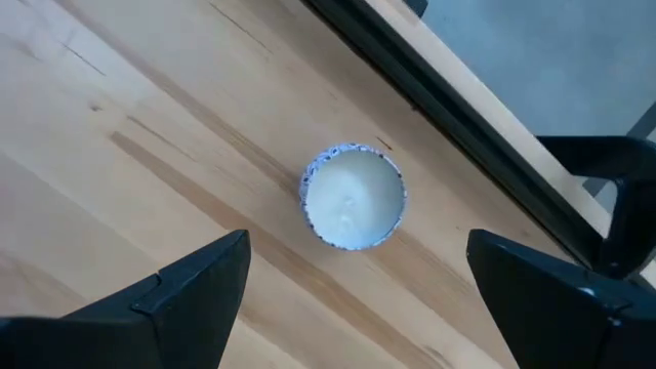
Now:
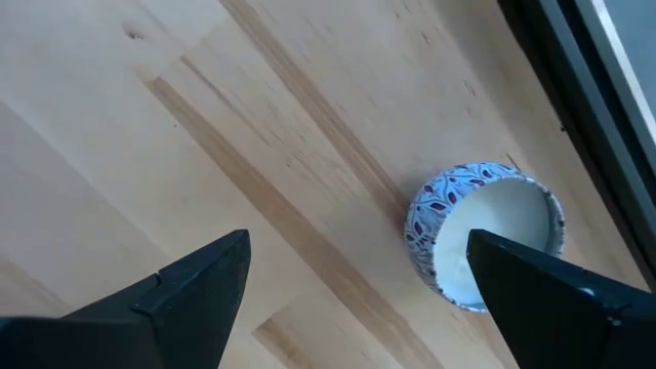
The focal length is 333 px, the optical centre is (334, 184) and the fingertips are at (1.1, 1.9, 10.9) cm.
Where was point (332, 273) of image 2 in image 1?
[262, 246]
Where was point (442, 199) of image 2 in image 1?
[308, 174]
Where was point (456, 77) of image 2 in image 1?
[319, 89]
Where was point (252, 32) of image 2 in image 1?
[169, 90]
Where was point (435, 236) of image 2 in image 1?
[304, 198]
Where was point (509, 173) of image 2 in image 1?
[351, 147]
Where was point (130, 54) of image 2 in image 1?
[94, 120]
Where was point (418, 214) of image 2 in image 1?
[298, 187]
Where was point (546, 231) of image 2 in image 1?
[397, 182]
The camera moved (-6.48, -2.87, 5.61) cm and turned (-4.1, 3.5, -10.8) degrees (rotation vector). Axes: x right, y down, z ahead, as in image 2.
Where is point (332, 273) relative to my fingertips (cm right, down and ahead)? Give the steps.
In image 1: (262, 246)
Lens distortion: small
Without the rotation = (262, 246) rotated by (4.1, -3.5, 10.8) degrees = (233, 206)
Parallax in x = 233 - 332 = -99 px
Pixels from centre = 233 - 334 = -101 px
Depth = (focal length · move right - pixels from centre · move ahead) / parallax = (333 · (-6.48) - (-101) · 5.61) / (-99) = (-2157.84 - (-566.61)) / (-99) = -1591.23 / (-99) = 16.1 cm
Right of the camera = (x - centre x) · depth / focal length = (332 - 334) · 16.1 / 333 = -0.1 cm
Down from the camera = (y - centre y) · depth / focal length = (273 - 184) · 16.1 / 333 = 4.3 cm
From the fingertips = (right, down, depth) - fingertips = (-0.1, 4.3, 16.1) - (1.1, 1.9, 10.9) = (-1.2, 2.4, 5.2) cm
Between the fingers? no
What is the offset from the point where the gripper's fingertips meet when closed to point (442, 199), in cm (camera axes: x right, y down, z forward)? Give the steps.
In image 1: (308, 174)
Lens distortion: small
Without the rotation = (308, 174) rotated by (4.1, -3.5, 10.8) degrees = (292, 143)
Parallax in x = 292 - 442 = -150 px
Pixels from centre = 292 - 334 = -42 px
Depth = (focal length · move right - pixels from centre · move ahead) / parallax = (333 · (-6.48) - (-42) · 5.61) / (-150) = (-2157.84 - (-235.62)) / (-150) = -1922.22 / (-150) = 12.8 cm
Right of the camera = (x - centre x) · depth / focal length = (442 - 334) · 12.8 / 333 = 4.2 cm
Down from the camera = (y - centre y) · depth / focal length = (199 - 184) · 12.8 / 333 = 0.6 cm
From the fingertips = (right, down, depth) - fingertips = (4.2, 0.6, 12.8) - (1.1, 1.9, 10.9) = (3.1, -1.3, 1.9) cm
Between the fingers? no
